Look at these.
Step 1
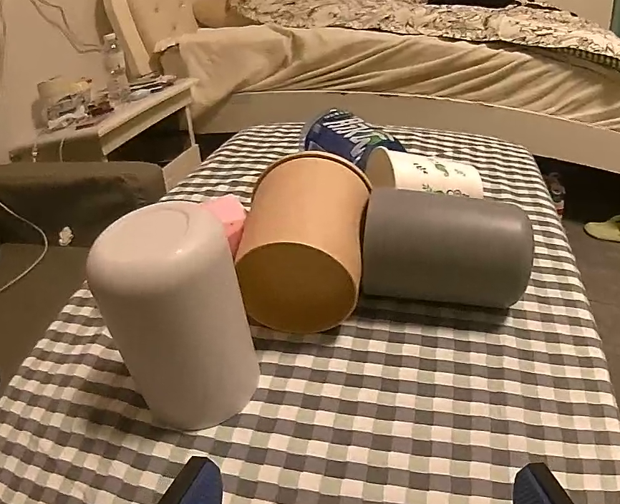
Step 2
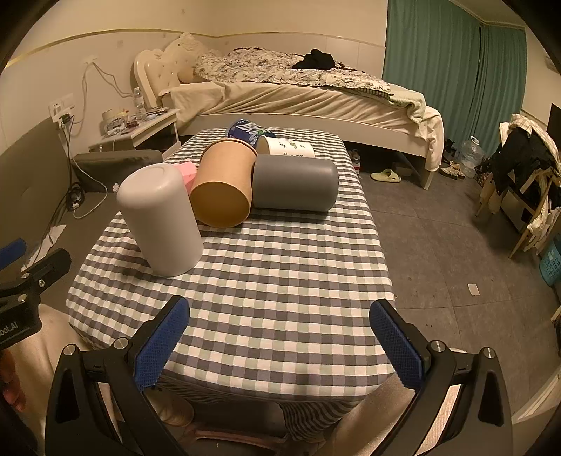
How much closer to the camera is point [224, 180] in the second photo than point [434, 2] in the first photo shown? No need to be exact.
134 cm
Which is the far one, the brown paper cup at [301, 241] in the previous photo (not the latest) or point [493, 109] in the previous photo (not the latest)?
point [493, 109] in the previous photo (not the latest)
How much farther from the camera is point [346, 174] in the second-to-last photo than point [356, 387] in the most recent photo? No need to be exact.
14 cm
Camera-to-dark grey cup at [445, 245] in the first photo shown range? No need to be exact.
24 cm
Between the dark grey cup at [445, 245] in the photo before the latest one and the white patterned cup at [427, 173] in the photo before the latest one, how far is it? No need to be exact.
9 cm
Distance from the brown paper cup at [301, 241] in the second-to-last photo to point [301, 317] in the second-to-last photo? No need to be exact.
5 cm
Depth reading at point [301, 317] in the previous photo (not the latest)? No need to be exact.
26 cm
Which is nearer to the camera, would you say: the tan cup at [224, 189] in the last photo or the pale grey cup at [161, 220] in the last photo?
the pale grey cup
